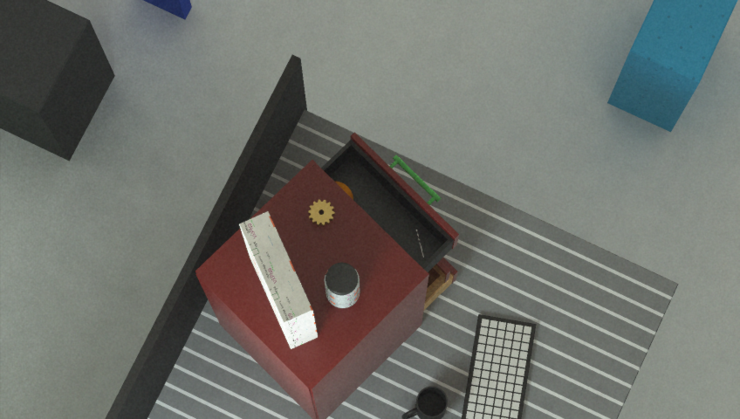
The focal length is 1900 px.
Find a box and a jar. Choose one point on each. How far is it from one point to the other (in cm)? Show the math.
Box: at (279, 279), depth ≈ 334.2 cm
Jar: at (342, 285), depth ≈ 350.3 cm
Gap in the image plane ≈ 10.9 cm
Depth gap = 350.3 - 334.2 = 16.1 cm
Distance = √(gap in the image plane² + depth gap²) = √(10.9² + 16.1²) = 19.4 cm
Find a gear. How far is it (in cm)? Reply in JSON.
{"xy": [319, 209], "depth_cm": 366.0}
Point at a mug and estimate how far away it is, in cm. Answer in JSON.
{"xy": [428, 404], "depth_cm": 419.2}
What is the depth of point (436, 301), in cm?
424.8
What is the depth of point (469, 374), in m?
4.198
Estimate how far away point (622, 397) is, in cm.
419.9
